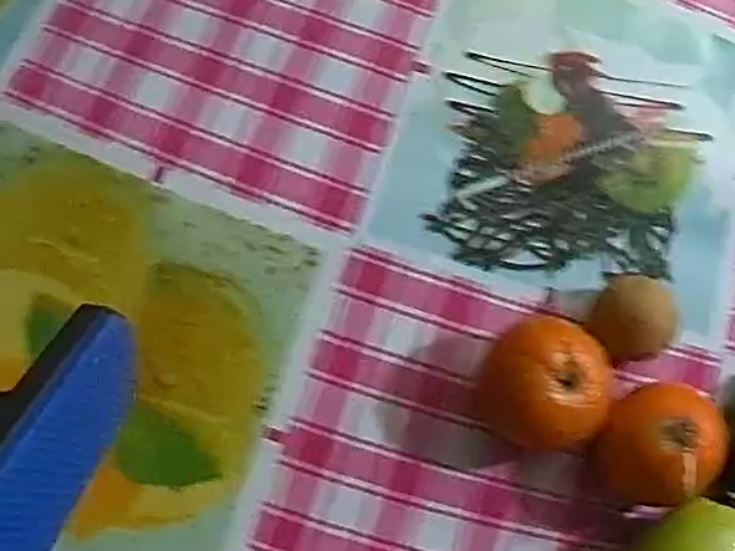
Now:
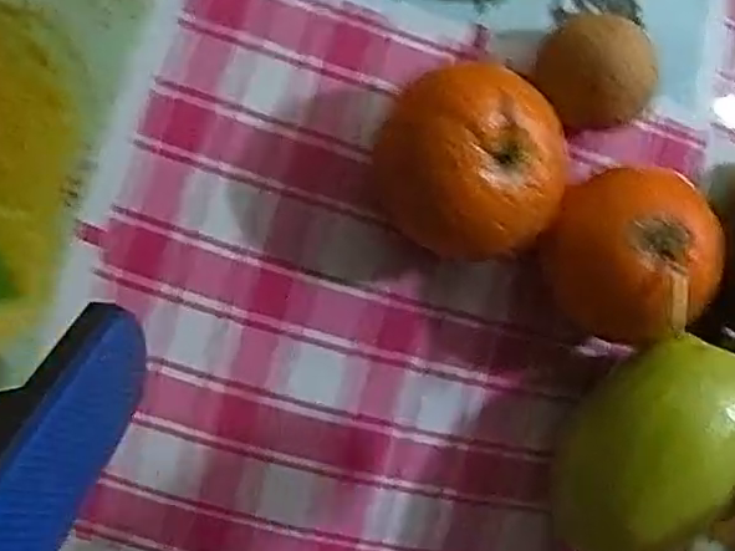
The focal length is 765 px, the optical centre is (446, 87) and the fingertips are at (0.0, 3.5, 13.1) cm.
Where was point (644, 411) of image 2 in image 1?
out of view
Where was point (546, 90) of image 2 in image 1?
[596, 334]
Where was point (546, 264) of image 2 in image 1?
[599, 455]
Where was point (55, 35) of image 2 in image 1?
[244, 296]
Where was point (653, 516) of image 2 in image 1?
out of view
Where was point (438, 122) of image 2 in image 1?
[519, 359]
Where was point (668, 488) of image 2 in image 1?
out of view
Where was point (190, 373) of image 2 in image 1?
[344, 531]
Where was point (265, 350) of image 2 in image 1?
[399, 516]
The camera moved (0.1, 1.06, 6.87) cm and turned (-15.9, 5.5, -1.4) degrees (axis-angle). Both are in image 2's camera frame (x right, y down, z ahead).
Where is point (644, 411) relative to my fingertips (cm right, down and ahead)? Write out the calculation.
In image 1: out of view, so can't triangulate
Estimated depth ~ 12.9 cm
Right of the camera ~ 3.6 cm
Down from the camera ~ 6.0 cm
From the fingertips = (right, down, depth) - fingertips = (3.6, 6.0, 12.9) - (0.0, 3.5, 13.1) = (3.6, 2.5, -0.2) cm
If I closed now, would that point be between the fingertips? no
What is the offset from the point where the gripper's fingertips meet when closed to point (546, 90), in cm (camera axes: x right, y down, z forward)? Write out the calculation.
In image 1: (596, 334)
Lens distortion: too large to triangulate
Estimated depth ~ 15.5 cm
Right of the camera = (x - centre x) * depth / focal length = (546 - 446) * 15.5 / 765 = 2.0 cm
Down from the camera = (y - centre y) * depth / focal length = (90 - 87) * 15.5 / 765 = 0.1 cm
From the fingertips = (right, down, depth) - fingertips = (2.0, 0.1, 15.5) - (0.0, 3.5, 13.1) = (2.0, -3.4, 2.4) cm
If I closed now, would that point be between the fingertips? no
